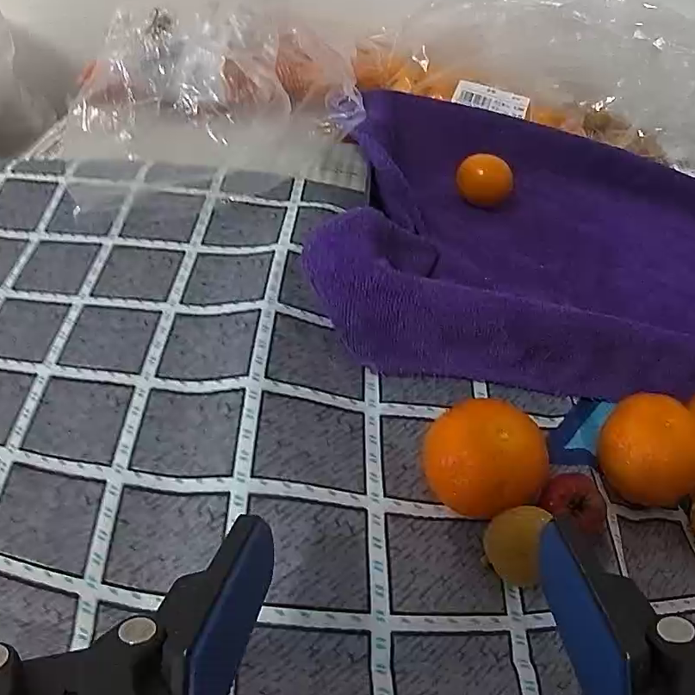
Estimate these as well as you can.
If a marble started at the small orange at (483,451) and rolled straight toward the left edge of the photo, would it cross the photo's centre line? -> yes
If the small orange at (483,451) is the target, which direction of camera turn would correct the aim, right or left? -> right
